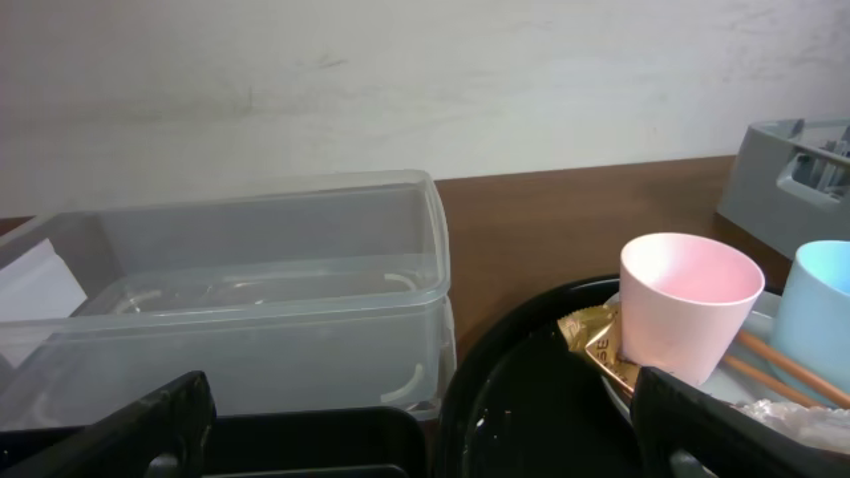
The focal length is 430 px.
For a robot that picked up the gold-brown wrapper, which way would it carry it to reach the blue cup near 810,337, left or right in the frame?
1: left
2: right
2: right
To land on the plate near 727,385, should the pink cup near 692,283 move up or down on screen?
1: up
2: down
2: down
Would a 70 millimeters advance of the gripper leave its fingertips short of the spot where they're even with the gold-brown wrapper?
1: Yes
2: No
1: Yes
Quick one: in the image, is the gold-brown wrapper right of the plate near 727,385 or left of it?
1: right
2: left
2: left
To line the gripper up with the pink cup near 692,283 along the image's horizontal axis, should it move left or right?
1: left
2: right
2: right
